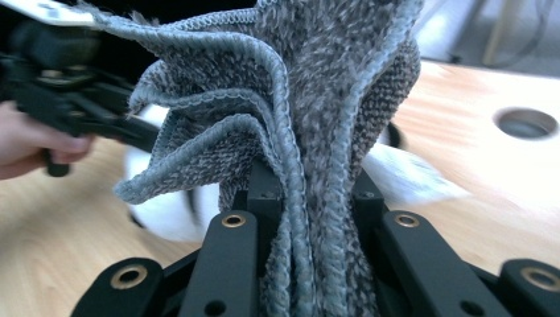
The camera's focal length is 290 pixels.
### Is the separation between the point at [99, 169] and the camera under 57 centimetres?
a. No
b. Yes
b. Yes

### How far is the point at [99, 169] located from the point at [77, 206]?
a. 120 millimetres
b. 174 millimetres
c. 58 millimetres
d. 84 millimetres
c. 58 millimetres

